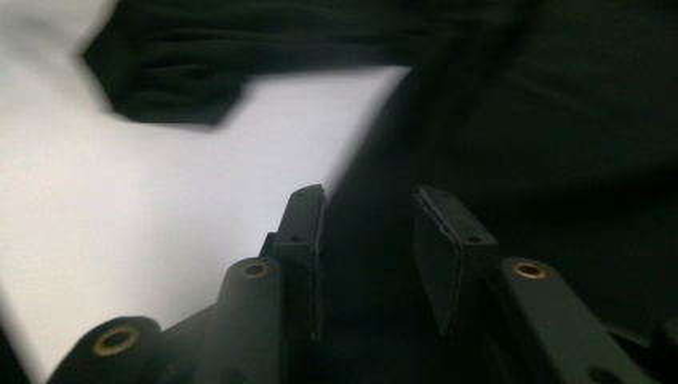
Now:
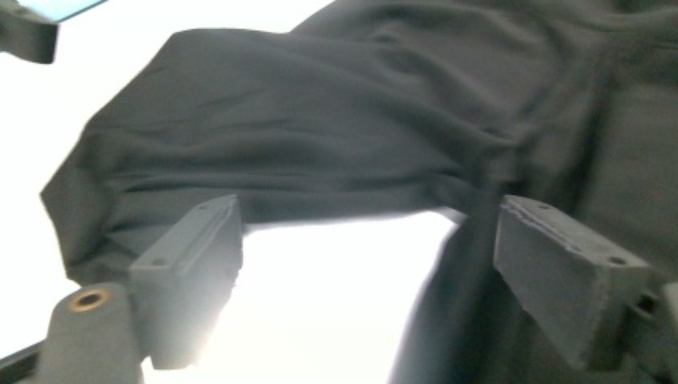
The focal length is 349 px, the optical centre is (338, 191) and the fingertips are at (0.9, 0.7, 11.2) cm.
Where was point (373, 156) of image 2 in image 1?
[358, 19]
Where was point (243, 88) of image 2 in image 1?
out of view
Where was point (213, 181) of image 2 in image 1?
[225, 34]
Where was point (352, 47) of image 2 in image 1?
out of view
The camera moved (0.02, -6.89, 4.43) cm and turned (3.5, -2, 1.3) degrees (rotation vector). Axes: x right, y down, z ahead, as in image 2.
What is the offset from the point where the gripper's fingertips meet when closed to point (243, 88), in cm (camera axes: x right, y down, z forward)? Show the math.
Same point in image 1: out of view, so can't triangulate
Depth ≈ 20.1 cm
Right of the camera = (x - centre x) × depth / focal length = (243 - 338) × 20.1 / 349 = -5.5 cm
Down from the camera = (y - centre y) × depth / focal length = (88 - 191) × 20.1 / 349 = -5.9 cm
From the fingertips = (right, down, depth) - fingertips = (-5.5, -5.9, 20.1) - (0.9, 0.7, 11.2) = (-6.4, -6.6, 8.9) cm
Between the fingers? no
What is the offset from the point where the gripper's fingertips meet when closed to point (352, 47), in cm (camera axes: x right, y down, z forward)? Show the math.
Same point in image 1: out of view, so can't triangulate
Depth ≈ 21.6 cm
Right of the camera = (x - centre x) × depth / focal length = (352 - 338) × 21.6 / 349 = 0.9 cm
Down from the camera = (y - centre y) × depth / focal length = (47 - 191) × 21.6 / 349 = -8.9 cm
From the fingertips = (right, down, depth) - fingertips = (0.9, -8.9, 21.6) - (0.9, 0.7, 11.2) = (0.0, -9.6, 10.4) cm
Between the fingers? no
